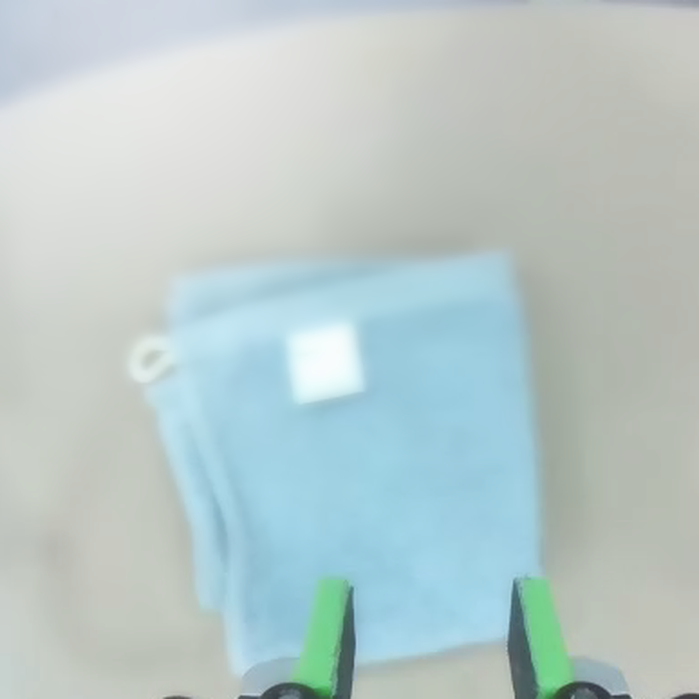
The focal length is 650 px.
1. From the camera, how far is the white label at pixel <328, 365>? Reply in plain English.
It's 29 cm away.
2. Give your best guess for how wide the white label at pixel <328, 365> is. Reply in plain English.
Just about 4 cm.
